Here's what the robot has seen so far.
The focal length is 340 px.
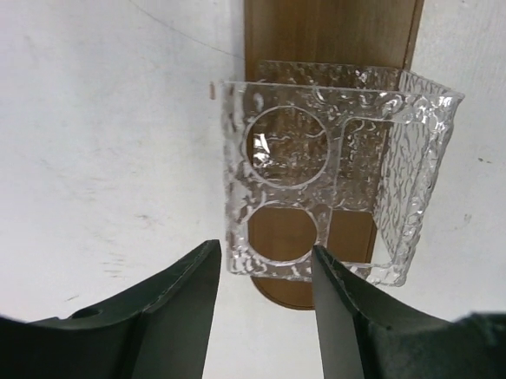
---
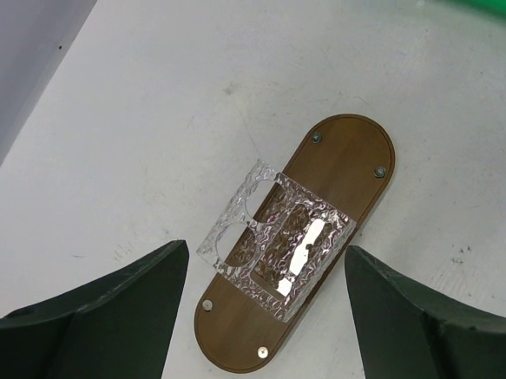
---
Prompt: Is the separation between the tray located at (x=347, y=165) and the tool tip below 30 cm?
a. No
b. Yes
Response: b

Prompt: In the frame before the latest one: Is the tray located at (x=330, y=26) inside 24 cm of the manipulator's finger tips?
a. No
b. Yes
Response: b

